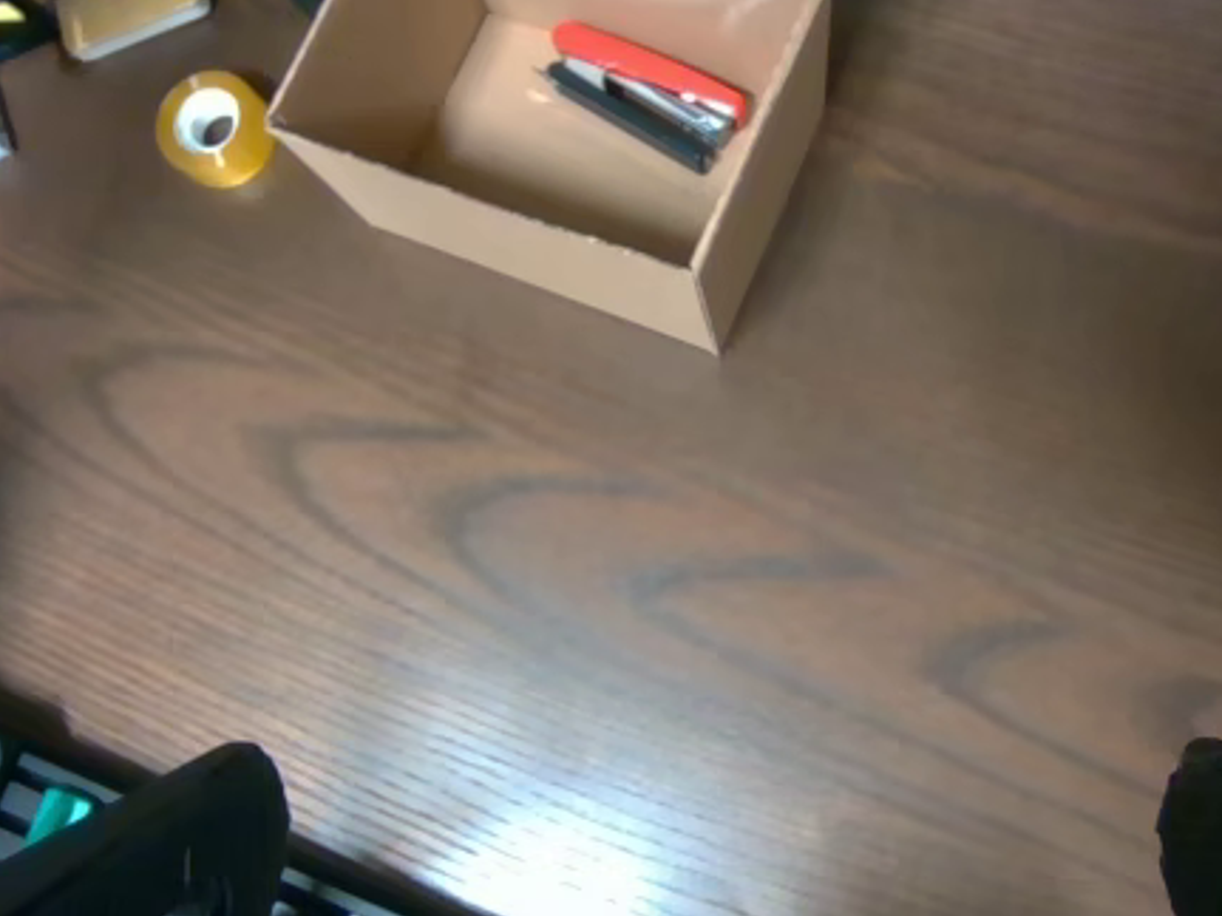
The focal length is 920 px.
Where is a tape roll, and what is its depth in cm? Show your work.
Pixel: (216, 143)
Edges: (174, 89), (256, 171)
Apparent size = √((256 - 174)² + (171 - 89)²) = 116 px
Physical size ≈ 5.8 cm
Depth = focal length · physical size / apparent size = 920 · 5.8 / 116 = 46.0 cm
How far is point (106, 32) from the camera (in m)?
0.49
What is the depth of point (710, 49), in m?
0.43
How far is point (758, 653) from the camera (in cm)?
41.1
